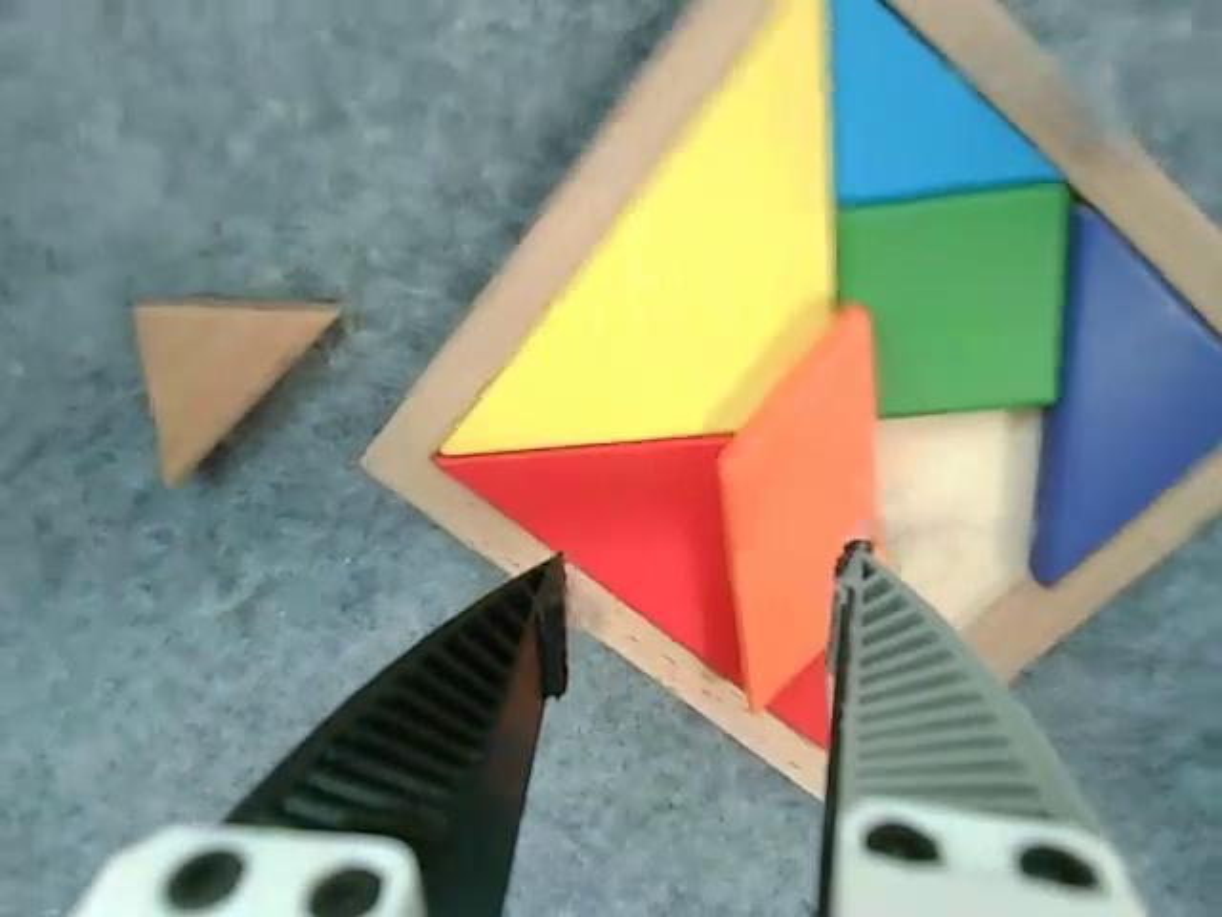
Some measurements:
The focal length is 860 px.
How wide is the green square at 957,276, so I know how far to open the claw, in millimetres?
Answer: Maybe 31 millimetres.
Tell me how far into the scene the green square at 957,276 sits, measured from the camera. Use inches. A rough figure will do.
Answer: I'd say 5 inches.
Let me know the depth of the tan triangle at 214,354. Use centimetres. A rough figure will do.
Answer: 15 centimetres from the camera.
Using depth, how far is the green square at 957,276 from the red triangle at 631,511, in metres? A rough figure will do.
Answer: I get 0.07 metres.
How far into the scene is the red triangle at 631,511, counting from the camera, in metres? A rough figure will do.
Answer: The depth is 0.15 metres.
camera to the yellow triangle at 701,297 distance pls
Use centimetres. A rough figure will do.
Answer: It's roughly 14 centimetres from the lens.
